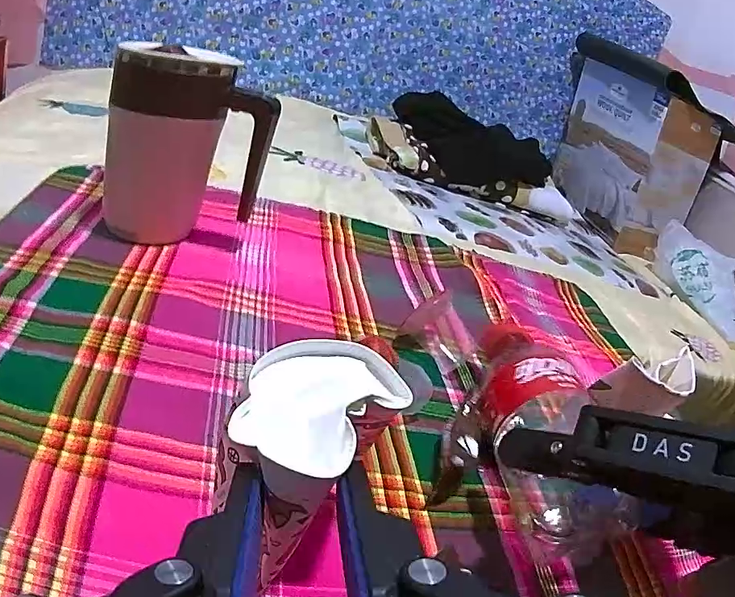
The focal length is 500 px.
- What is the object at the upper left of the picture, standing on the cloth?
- A lidded mug with a dark handle
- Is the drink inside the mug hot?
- Can't tell from a photo.
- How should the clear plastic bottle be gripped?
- Hold it gently around the body, since thin plastic can dent if squeezed hard.
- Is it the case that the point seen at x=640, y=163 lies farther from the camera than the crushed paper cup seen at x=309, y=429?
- Yes
